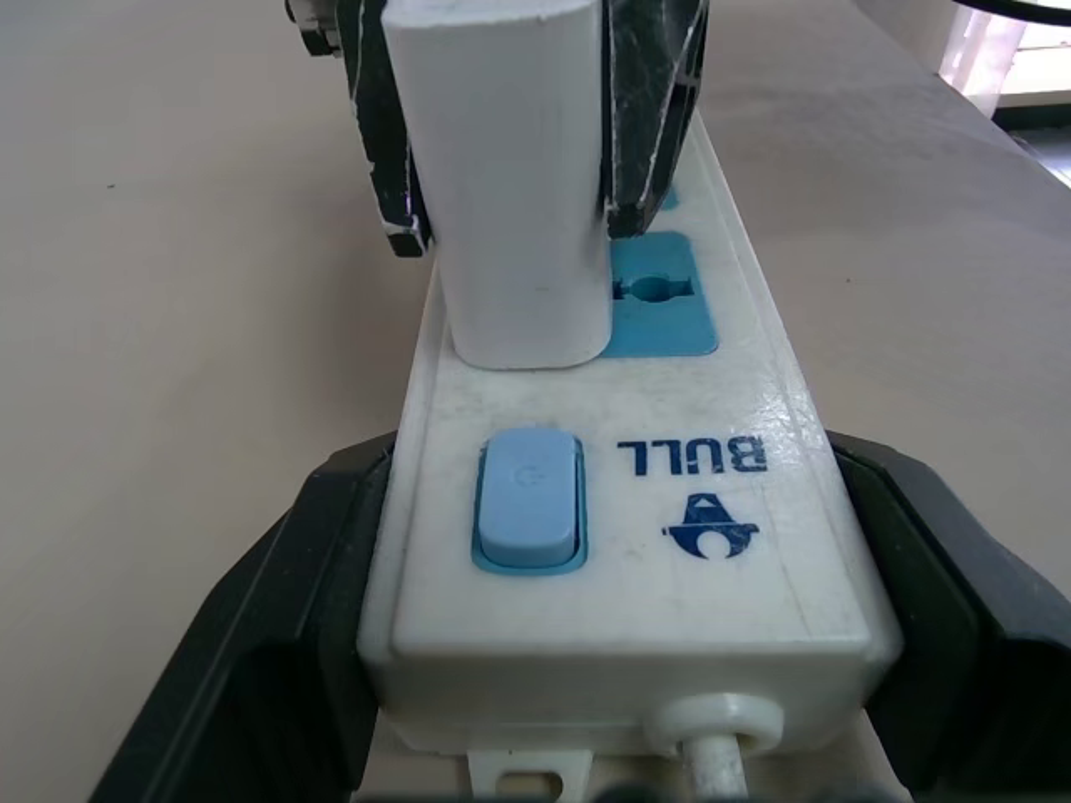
- required jaw opening for the blue switch near 529,497: 0.5 in
- depth to the blue switch near 529,497: 3.0 in
